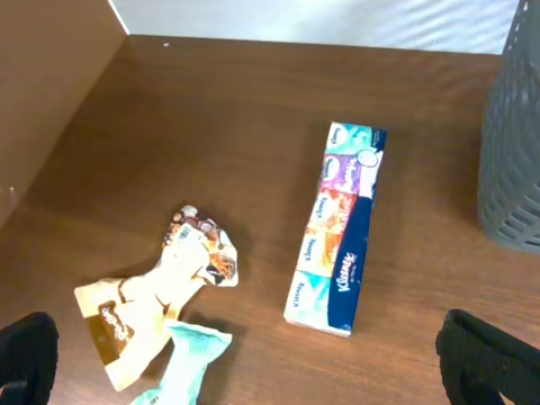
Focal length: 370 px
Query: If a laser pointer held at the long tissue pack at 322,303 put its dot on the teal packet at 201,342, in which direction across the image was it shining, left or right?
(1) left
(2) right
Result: 1
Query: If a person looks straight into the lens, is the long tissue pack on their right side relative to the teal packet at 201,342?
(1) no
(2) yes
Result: 1
